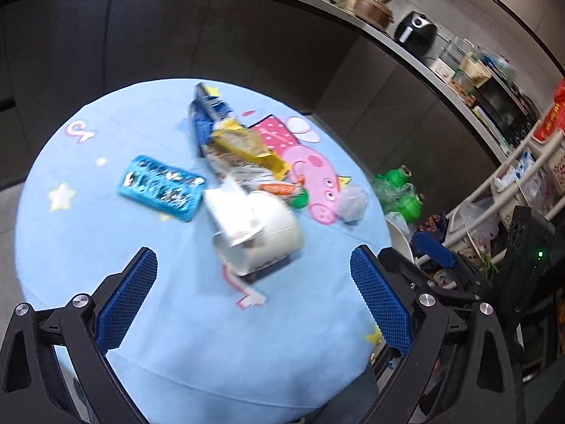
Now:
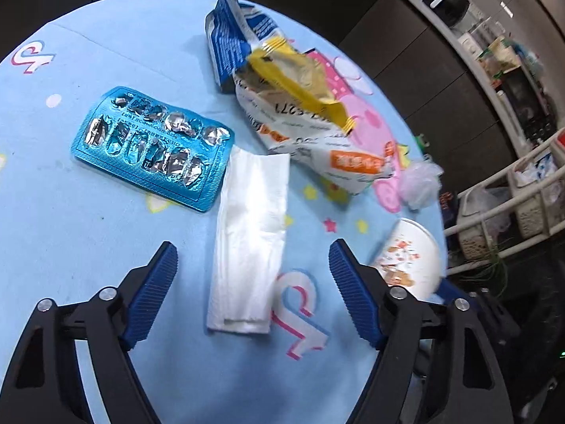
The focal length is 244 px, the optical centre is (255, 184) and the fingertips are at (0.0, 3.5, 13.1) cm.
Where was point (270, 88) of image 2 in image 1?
[227, 152]
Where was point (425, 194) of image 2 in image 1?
[354, 209]
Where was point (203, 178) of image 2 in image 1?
[187, 204]
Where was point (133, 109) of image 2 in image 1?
[150, 168]
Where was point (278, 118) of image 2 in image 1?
[232, 169]
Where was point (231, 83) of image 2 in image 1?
[204, 151]
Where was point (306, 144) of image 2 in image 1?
[246, 183]
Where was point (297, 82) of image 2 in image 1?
[241, 147]
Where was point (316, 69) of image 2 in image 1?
[256, 135]
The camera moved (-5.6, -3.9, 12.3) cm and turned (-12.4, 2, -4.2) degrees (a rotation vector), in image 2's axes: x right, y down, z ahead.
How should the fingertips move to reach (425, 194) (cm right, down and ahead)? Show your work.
In image 1: (354, 209)
Lens distortion: too large to triangulate
Depth ≈ 22.4 cm
Right of the camera ≈ 18.9 cm
Down from the camera ≈ 1.2 cm
Offset = (right, down, depth) - fingertips = (18.9, 1.2, 22.4) - (0.0, 3.5, 13.1) = (18.9, -2.3, 9.3) cm
Between the fingers? no
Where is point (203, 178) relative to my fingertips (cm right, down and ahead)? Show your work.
In image 1: (187, 204)
Lens distortion: small
Without the rotation = (187, 204) rotated by (12.4, -2, 4.2) degrees = (178, 145)
Disparity in y = 145 - 178 = -33 px
Pixels from centre = 145 - 184 = -39 px
Depth = (focal length × move down - pixels from centre × move ahead) / disparity = (244 × (-3.9) - (-39) × 12.3) / (-33) = (-951.6 - (-479.7)) / (-33) = -471.9 / (-33) = 14.3 cm
Right of the camera = (x - centre x) × depth / focal length = (203 - 255) × 14.3 / 244 = -3.0 cm
Down from the camera = (y - centre y) × depth / focal length = (178 - 184) × 14.3 / 244 = -0.4 cm
Offset = (right, down, depth) - fingertips = (-3.0, -0.4, 14.3) - (0.0, 3.5, 13.1) = (-3.0, -3.9, 1.2) cm
Between the fingers? no
